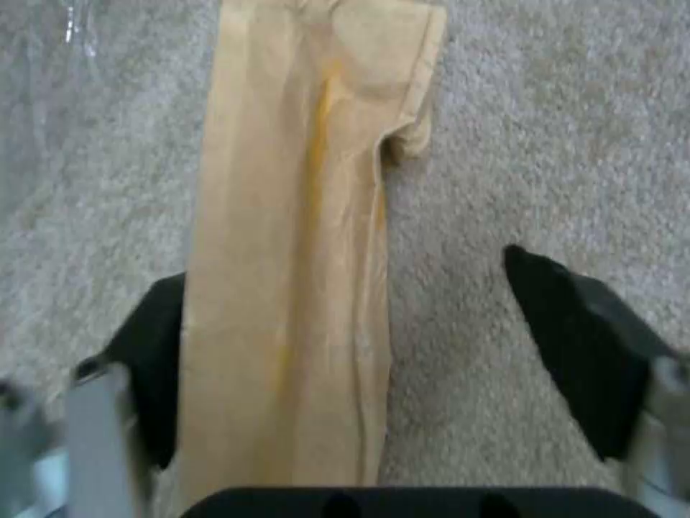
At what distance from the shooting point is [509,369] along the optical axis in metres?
0.151

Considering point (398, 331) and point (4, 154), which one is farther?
point (4, 154)

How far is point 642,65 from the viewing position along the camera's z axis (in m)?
0.176

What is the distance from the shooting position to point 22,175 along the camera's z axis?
180 mm

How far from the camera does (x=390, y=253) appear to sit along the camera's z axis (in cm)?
16.2

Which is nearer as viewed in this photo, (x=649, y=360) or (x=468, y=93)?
(x=649, y=360)

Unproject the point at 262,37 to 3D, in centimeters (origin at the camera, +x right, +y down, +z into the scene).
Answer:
(-2.6, -5.3, 10.9)

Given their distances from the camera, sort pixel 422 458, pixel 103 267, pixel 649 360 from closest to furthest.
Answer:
pixel 649 360, pixel 422 458, pixel 103 267

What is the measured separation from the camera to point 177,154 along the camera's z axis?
17.7 cm

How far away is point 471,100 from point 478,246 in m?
0.058

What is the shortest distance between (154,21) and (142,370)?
17.9 centimetres

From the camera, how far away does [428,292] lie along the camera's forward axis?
159 mm

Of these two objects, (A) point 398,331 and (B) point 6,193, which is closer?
(A) point 398,331

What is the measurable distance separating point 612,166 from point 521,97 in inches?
1.93

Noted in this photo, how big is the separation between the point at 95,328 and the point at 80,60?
4.51 inches

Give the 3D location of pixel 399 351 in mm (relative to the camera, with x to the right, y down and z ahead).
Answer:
(24, 30, 154)

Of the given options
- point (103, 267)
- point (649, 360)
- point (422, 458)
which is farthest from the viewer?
point (103, 267)

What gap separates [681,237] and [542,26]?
101 mm

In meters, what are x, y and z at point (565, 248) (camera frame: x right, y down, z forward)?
(0.101, -0.004, 0.159)

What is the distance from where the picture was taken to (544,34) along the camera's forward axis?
0.182 meters

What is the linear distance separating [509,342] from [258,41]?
0.135m

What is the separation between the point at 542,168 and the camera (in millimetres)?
168

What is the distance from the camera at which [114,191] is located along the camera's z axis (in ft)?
0.574
